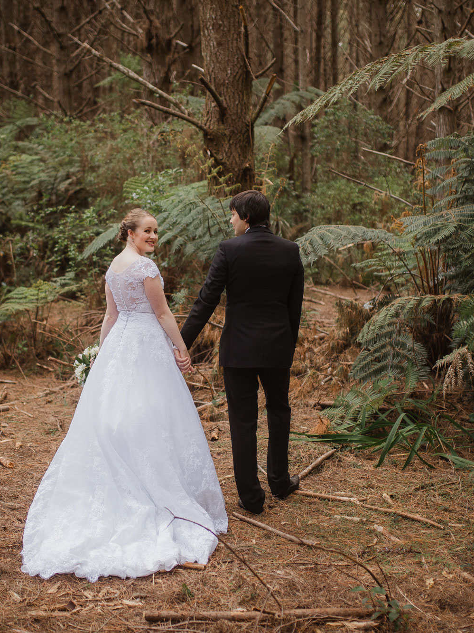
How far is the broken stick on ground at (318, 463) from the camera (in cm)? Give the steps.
Endpoints: (299, 479), (336, 448)
True size ~ 37.3 cm
Size in pixels = sqrt((336 - 299)**2 + (479 - 448)**2) = 48 px
Focal length ~ 620 px
Distance = focal length * true size / size in pixels = 620 * 37.3 / 48 = 481.8 cm
